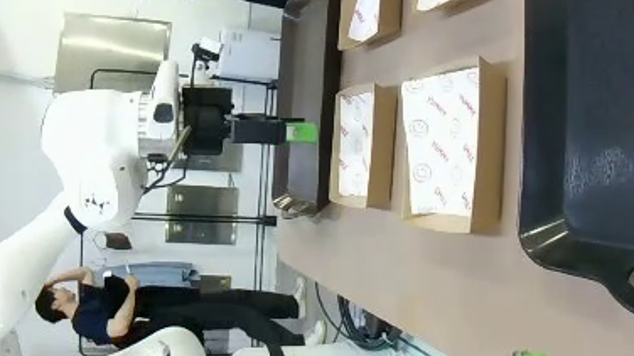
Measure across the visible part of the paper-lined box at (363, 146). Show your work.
Actual size ≈ 14.7 cm
Opposite edges: (359, 207), (368, 84)
Size in pixels = √((368 − 359)² + (207 − 84)²) = 123 px
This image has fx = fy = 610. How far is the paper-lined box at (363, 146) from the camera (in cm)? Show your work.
Distance from the camera = focal length × actual size / size in pixels = 610 × 14.7 / 123 = 72.9 cm
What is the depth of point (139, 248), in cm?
412.8
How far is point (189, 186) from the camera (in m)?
4.227
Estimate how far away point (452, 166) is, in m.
0.513
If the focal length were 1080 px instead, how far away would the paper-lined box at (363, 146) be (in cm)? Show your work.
Distance from the camera = focal length × actual size / size in pixels = 1080 × 14.7 / 123 = 129.1 cm
